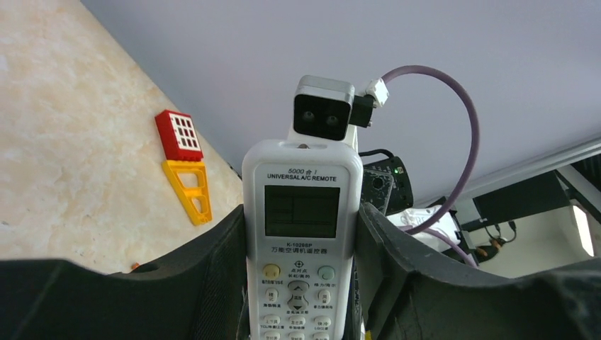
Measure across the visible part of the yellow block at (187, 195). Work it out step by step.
Physical size ≈ 11.4 cm
Endpoints: (183, 161), (191, 221)
Apparent size = √((191 − 183)² + (221 − 161)²) = 61 px
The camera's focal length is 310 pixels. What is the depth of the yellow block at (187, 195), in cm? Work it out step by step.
Depth = focal length × physical size / apparent size = 310 × 11.4 / 61 = 57.9 cm
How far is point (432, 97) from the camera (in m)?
0.641
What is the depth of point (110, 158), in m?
0.466
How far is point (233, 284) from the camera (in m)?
0.109
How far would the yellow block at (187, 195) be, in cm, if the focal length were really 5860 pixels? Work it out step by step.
Depth = focal length × physical size / apparent size = 5860 × 11.4 / 61 = 1095.1 cm
